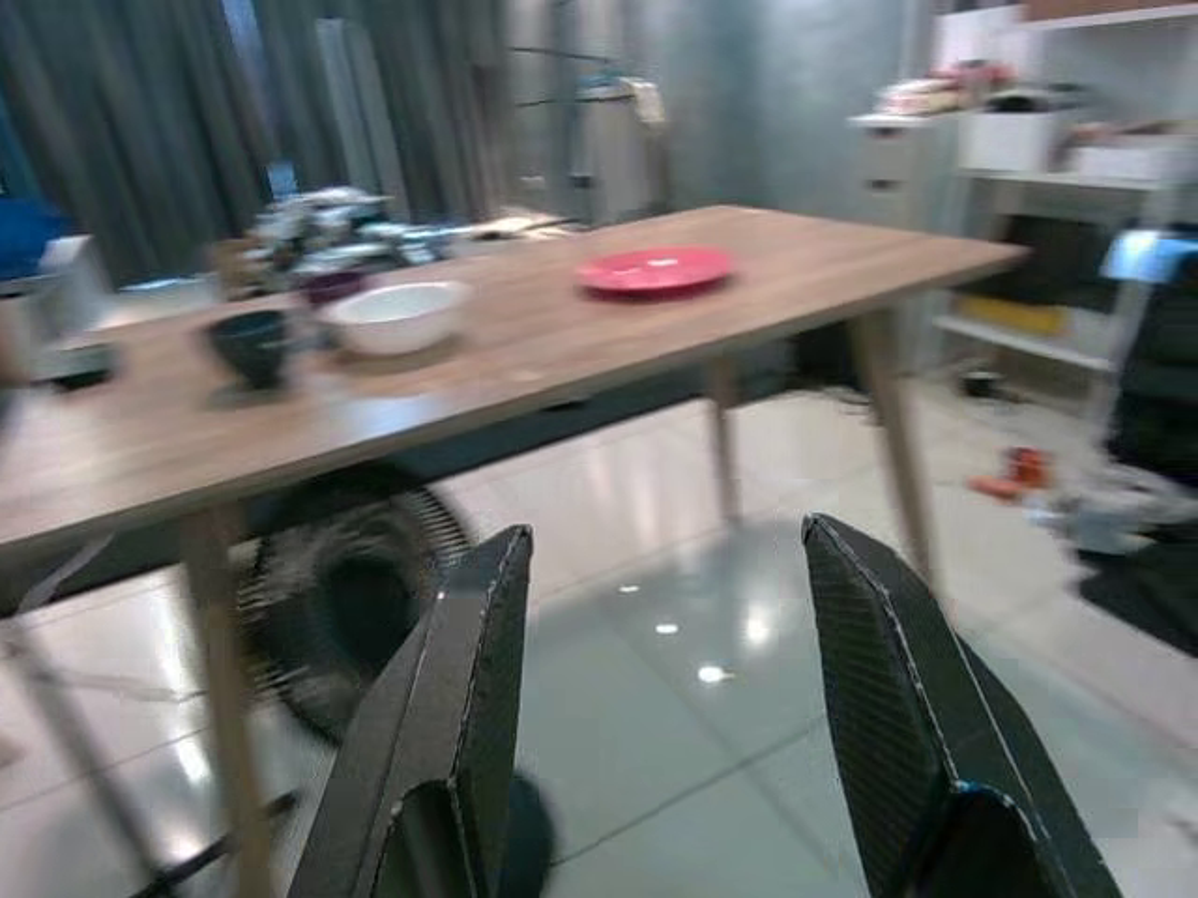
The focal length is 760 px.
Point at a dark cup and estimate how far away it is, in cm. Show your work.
Location: (251, 348)
Edge pixels: (248, 313), (248, 391)
Size in pixels = 391 − 313 = 78 px
Actual size ≈ 7.9 cm
Distance from the camera = focal length × actual size / size in pixels = 760 × 7.9 / 78 = 77.0 cm
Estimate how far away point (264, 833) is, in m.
0.737
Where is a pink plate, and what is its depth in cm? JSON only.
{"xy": [652, 272], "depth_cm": 97.4}
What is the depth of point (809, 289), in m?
0.864
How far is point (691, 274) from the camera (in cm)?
95.4
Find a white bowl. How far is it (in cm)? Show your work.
Location: (394, 313)
Edge pixels: (328, 328), (462, 313)
Size in pixels = √((462 − 328)² + (328 − 313)²) = 135 px
Actual size ≈ 14.3 cm
Distance from the camera = focal length × actual size / size in pixels = 760 × 14.3 / 135 = 80.5 cm
